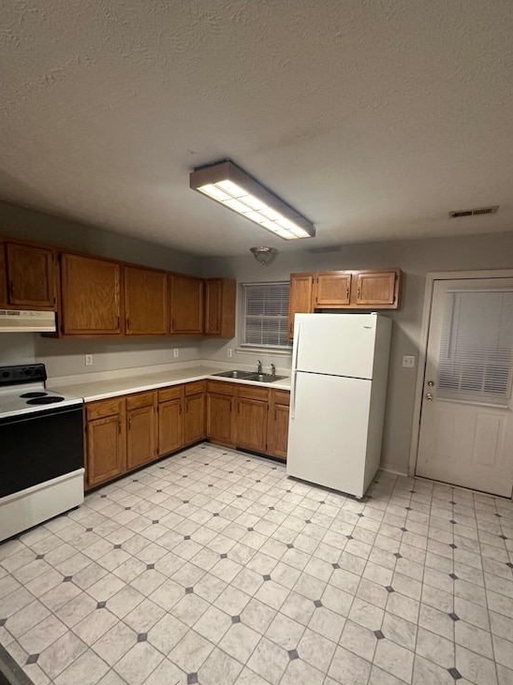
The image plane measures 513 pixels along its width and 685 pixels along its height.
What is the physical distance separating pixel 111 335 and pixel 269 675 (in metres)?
2.89

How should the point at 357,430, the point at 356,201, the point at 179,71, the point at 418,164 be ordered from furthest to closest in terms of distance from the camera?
1. the point at 357,430
2. the point at 356,201
3. the point at 418,164
4. the point at 179,71

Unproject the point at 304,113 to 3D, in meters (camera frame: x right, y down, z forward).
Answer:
(0.20, -0.94, 1.40)

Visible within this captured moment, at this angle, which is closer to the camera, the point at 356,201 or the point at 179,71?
the point at 179,71

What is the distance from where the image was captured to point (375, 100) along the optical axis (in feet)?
4.29

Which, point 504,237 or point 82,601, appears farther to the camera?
point 504,237

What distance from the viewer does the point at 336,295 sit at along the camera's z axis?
11.6ft

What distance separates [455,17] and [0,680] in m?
2.56

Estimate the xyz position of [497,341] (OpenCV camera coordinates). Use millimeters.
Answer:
(2222, 2, 2978)

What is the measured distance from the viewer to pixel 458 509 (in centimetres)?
281

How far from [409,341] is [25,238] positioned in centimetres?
369

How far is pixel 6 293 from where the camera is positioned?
2.50 metres

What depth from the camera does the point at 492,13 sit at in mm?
933

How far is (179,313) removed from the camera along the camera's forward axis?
4.10m

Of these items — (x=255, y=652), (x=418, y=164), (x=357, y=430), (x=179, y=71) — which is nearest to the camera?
(x=179, y=71)

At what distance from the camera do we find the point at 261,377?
4.21 m

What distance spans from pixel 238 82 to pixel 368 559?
2.75 meters

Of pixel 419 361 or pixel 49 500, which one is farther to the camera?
pixel 419 361

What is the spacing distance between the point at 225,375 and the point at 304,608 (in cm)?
286

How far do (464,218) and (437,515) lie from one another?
246 cm

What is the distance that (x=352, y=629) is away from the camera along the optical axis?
5.42 feet

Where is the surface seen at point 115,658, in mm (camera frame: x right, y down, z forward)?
(-671, 1507, 1473)

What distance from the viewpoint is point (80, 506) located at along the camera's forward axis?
8.90 feet
